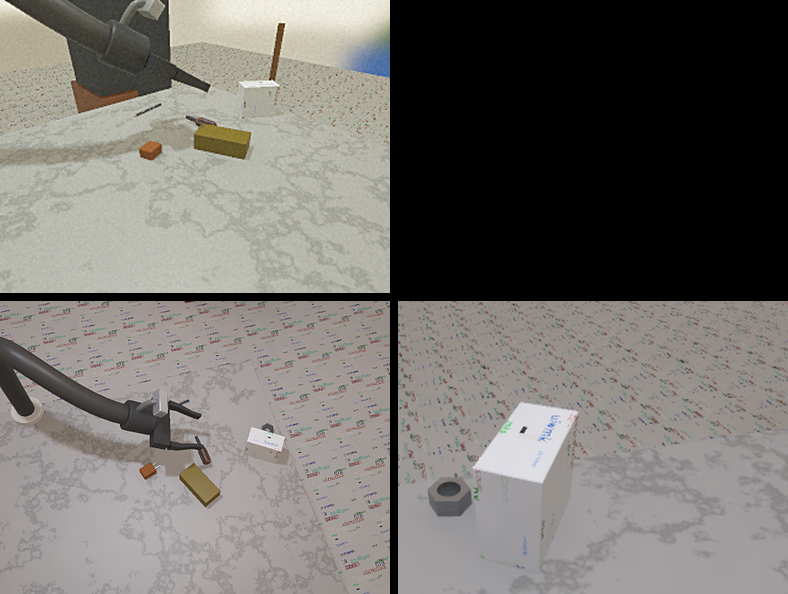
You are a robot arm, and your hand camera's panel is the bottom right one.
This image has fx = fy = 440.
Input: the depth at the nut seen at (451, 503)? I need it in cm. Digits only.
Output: 34.6
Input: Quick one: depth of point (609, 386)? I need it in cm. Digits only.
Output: 253.3
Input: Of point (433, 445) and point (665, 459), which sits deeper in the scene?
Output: point (433, 445)
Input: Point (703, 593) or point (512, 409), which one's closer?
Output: point (703, 593)
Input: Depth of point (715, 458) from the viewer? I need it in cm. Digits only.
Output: 46.5
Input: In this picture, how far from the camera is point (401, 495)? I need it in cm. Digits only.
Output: 36.9
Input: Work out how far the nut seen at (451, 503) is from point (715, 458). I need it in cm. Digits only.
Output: 26.0
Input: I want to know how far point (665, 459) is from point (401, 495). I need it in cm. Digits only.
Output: 25.3
